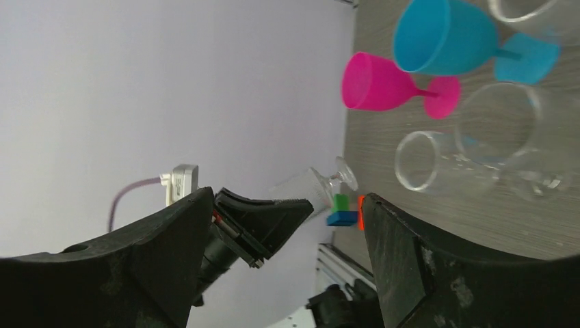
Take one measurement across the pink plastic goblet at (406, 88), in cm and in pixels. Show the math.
Real size ≈ 18.3 cm
Endpoints: (343, 78), (460, 97)
Size in the image = √((460 − 343)² + (97 − 78)²) = 119 px
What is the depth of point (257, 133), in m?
0.796
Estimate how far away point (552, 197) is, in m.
0.327
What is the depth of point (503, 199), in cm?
37.8
